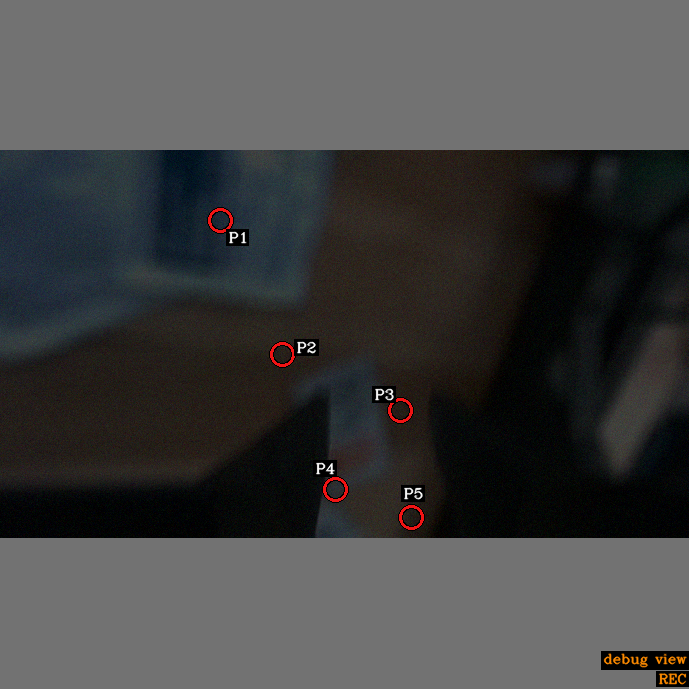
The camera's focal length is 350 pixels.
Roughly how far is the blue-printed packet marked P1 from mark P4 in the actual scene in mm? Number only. 121
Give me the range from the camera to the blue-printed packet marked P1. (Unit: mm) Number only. 101
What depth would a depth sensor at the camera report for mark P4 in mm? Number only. 159
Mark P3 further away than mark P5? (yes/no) No
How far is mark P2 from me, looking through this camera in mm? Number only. 125
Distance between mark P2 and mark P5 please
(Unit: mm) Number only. 125
